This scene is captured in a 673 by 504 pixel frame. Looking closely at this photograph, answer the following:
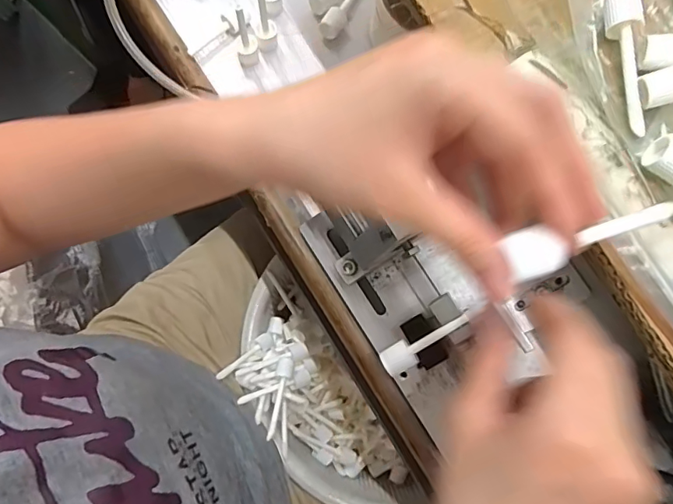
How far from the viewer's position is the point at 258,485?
0.387 meters

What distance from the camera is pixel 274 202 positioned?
389 mm

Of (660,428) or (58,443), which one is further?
(660,428)

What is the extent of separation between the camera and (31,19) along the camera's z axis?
1.199 metres

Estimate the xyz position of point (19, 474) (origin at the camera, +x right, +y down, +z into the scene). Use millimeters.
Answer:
(-126, 89, 190)

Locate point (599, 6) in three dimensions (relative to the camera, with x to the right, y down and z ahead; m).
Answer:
(0.153, -0.142, 0.278)

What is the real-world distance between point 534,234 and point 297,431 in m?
0.446

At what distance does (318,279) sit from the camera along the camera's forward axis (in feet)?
1.241

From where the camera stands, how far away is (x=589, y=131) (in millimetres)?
246

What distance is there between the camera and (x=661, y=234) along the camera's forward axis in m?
0.233

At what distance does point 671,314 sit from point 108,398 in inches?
11.21

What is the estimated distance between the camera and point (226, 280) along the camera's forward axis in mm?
556

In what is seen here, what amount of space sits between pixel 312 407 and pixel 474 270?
0.419 metres

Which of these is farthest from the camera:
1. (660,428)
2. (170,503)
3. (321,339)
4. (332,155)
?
(321,339)

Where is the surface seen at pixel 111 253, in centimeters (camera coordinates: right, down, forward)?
(-33.4, 0.2, 71.4)

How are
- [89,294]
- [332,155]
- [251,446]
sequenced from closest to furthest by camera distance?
[332,155]
[251,446]
[89,294]

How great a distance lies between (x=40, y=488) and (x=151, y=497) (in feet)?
0.178

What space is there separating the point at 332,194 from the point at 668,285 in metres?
0.176

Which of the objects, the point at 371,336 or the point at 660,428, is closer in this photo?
the point at 660,428

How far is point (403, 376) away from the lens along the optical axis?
14.05 inches

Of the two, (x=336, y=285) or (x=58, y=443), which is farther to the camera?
(x=336, y=285)

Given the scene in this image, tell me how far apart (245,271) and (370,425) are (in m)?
0.236

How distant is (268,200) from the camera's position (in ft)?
1.275
